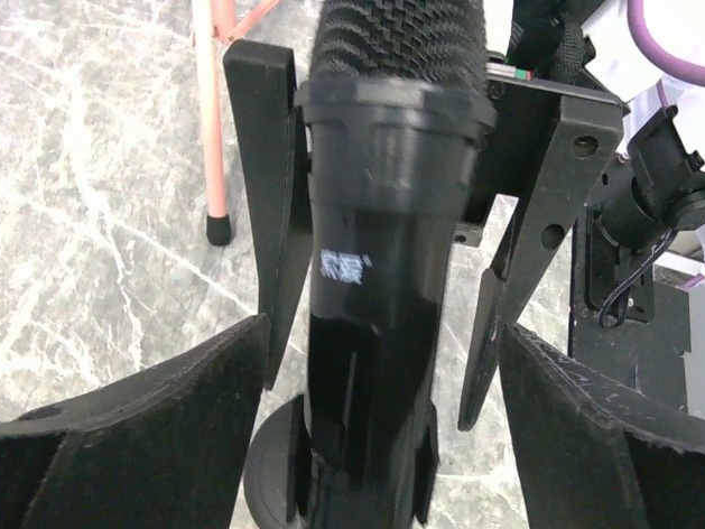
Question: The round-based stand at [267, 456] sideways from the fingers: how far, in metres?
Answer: left by 0.093

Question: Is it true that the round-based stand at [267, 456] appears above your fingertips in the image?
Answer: no

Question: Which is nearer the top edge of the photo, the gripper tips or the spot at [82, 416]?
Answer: the gripper tips

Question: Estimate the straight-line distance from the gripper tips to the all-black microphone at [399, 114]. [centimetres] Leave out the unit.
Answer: 6.9

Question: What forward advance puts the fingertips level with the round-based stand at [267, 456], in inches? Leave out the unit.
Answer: 1.4

